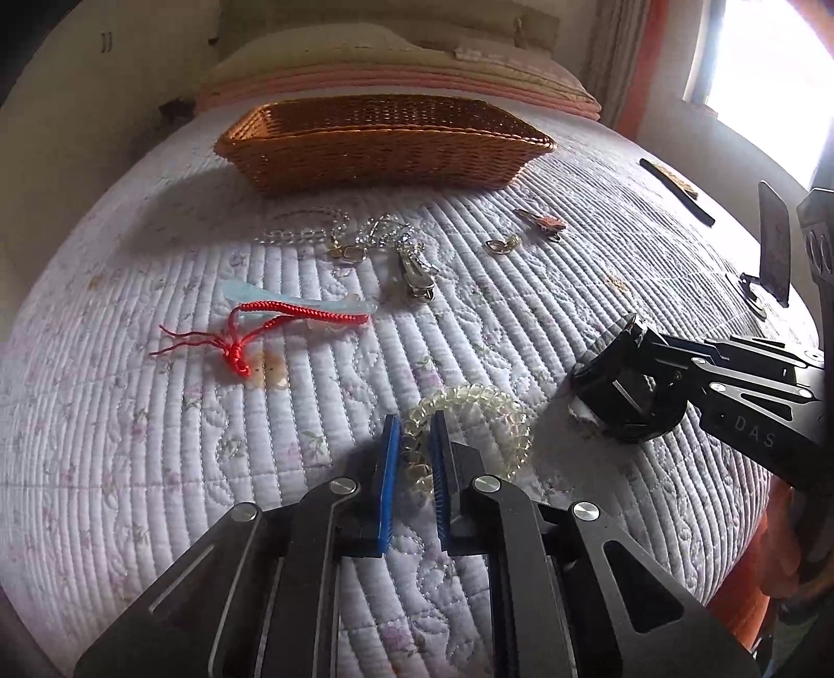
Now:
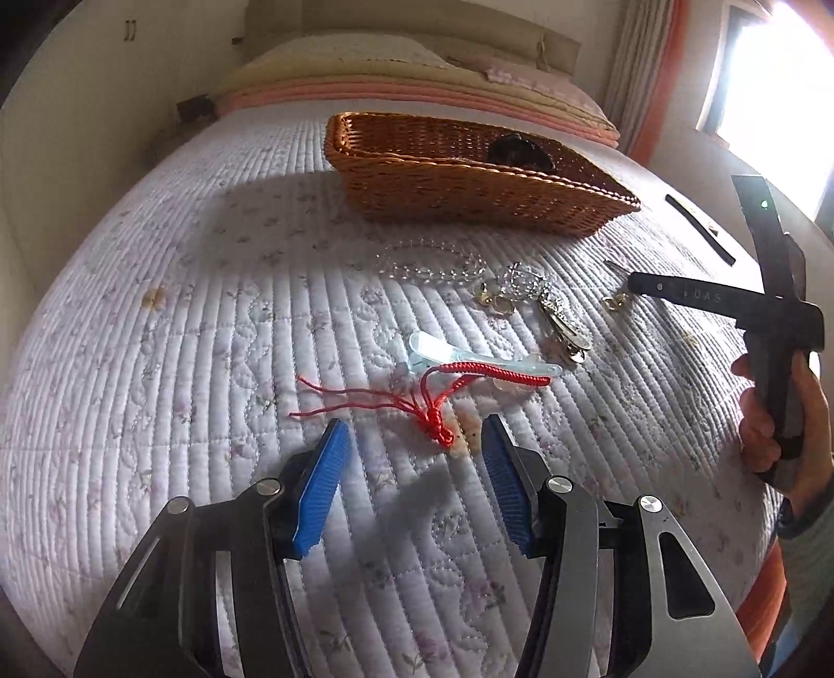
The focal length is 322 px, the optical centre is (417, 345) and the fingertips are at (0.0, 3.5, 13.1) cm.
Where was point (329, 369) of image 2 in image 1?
[184, 319]
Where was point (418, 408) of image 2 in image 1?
[227, 345]
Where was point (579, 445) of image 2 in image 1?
[393, 390]
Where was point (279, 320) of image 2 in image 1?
[167, 287]
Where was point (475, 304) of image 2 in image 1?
[326, 257]
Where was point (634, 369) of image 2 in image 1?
[508, 312]
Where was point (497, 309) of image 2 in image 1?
[347, 259]
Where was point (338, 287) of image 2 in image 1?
[215, 256]
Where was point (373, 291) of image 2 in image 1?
[240, 255]
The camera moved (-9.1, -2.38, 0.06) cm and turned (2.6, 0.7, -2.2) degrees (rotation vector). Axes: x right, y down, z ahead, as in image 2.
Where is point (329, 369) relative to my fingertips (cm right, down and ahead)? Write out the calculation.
Same point in image 1: (184, 319)
Lens distortion: too large to triangulate
Estimated depth ≈ 14.4 cm
Right of the camera = (x − centre x) × depth / focal length = (329 − 417) × 14.4 / 322 = -3.9 cm
Down from the camera = (y − centre y) × depth / focal length = (369 − 345) × 14.4 / 322 = 1.1 cm
From the fingertips = (right, down, depth) − fingertips = (-3.9, 1.1, 14.4) − (0.0, 3.5, 13.1) = (-3.9, -2.4, 1.3) cm
Is that point where the fingertips would close? no
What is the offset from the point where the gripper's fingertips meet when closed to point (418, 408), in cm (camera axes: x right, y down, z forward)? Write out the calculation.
Same point in image 1: (227, 345)
Lens distortion: too large to triangulate
Estimated depth ≈ 13.1 cm
Right of the camera = (x − centre x) × depth / focal length = (418 − 417) × 13.1 / 322 = 0.0 cm
Down from the camera = (y − centre y) × depth / focal length = (408 − 345) × 13.1 / 322 = 2.6 cm
From the fingertips = (right, down, depth) − fingertips = (0.0, 2.6, 13.1) − (0.0, 3.5, 13.1) = (0.0, -0.9, 0.0) cm
Is that point where the fingertips would close? yes
